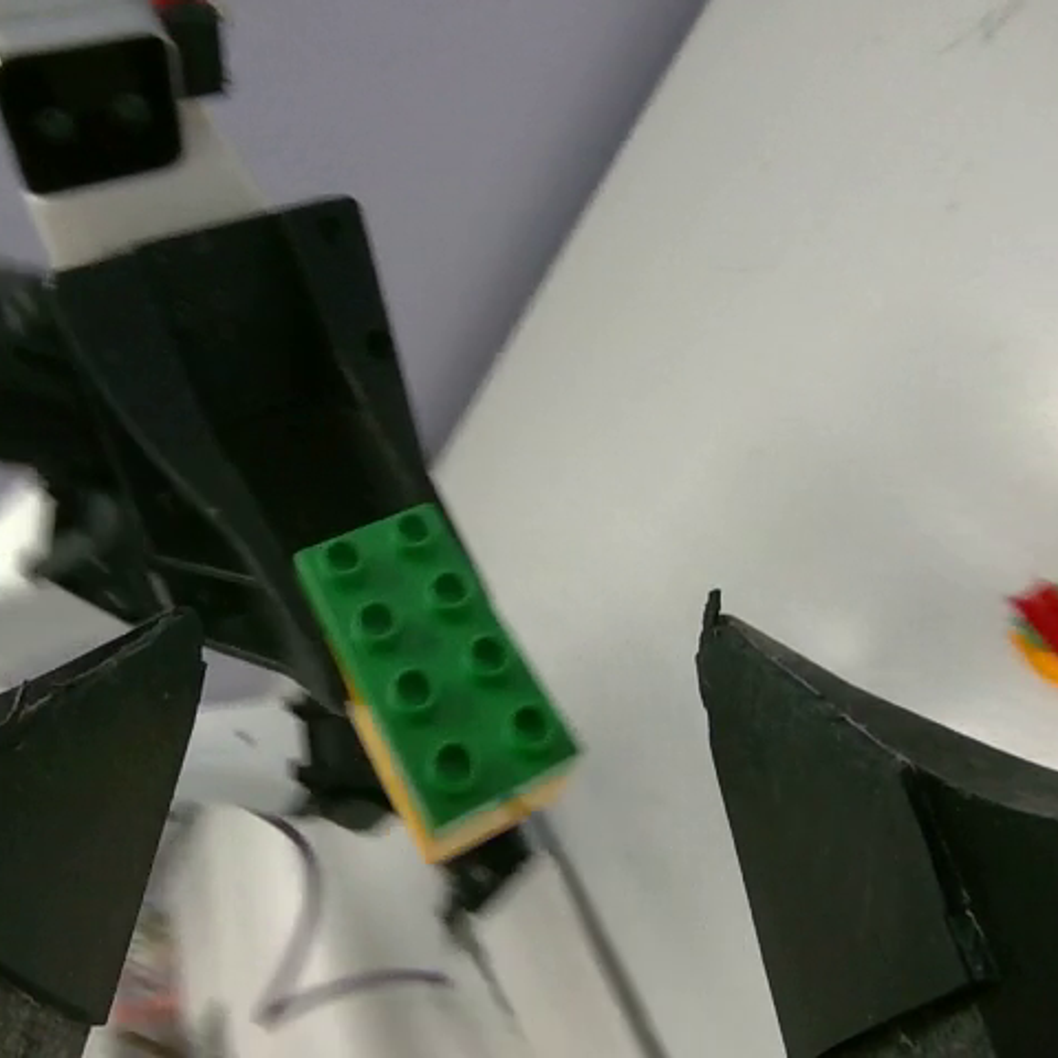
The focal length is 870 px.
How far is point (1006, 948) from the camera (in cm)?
6.2
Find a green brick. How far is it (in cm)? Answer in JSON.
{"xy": [472, 728], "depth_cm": 16.0}
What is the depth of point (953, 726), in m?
0.387
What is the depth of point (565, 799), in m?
0.574
